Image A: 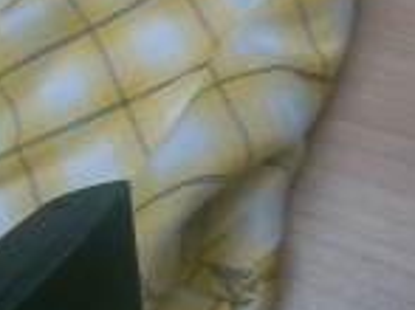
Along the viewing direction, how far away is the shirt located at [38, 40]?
The distance between the camera and the shirt located at [38, 40] comes out to 19.2 cm.

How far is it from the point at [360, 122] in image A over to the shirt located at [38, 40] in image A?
The actual distance between the point at [360, 122] in image A and the shirt located at [38, 40] in image A is close to 9.6 cm.

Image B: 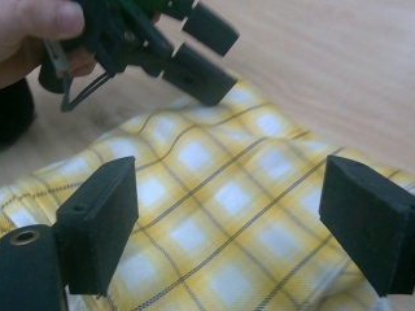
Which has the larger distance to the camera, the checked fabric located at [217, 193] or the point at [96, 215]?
Of the two, the checked fabric located at [217, 193] and the point at [96, 215], the farther is the checked fabric located at [217, 193].

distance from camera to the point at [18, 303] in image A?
The point at [18, 303] in image A appears at a camera distance of 7.0 cm.

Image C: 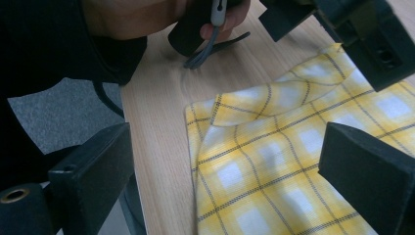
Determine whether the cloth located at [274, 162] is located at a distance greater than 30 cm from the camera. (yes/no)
No.

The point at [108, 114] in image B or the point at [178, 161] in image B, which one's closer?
Between the point at [178, 161] in image B and the point at [108, 114] in image B, the one more in the foreground is the point at [178, 161] in image B.

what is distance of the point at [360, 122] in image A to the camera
The point at [360, 122] in image A lies at roughly 16.0 cm from the camera.

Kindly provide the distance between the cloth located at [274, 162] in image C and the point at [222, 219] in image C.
In the real scene, the cloth located at [274, 162] in image C and the point at [222, 219] in image C are separated by 4.6 cm, point to point.

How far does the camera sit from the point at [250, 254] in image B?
The camera is separated from the point at [250, 254] in image B by 15.8 cm.

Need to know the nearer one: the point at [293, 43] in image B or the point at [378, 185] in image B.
Between the point at [293, 43] in image B and the point at [378, 185] in image B, the one more in the foreground is the point at [378, 185] in image B.

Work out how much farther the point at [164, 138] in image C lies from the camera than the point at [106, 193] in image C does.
Taking the point at [106, 193] in image C as the reference, the point at [164, 138] in image C is farther away by 7.6 cm.

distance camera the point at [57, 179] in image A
The distance between the camera and the point at [57, 179] in image A comes out to 17.7 cm.

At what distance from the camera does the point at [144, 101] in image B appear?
The distance from the camera to the point at [144, 101] in image B is 25.3 cm.

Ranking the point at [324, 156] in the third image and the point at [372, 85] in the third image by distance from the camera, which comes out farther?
As for the point at [324, 156] in the third image and the point at [372, 85] in the third image, the farther away is the point at [372, 85] in the third image.

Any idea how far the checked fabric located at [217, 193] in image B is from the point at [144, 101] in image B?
The vector from the checked fabric located at [217, 193] in image B to the point at [144, 101] in image B has a length of 11.9 cm.

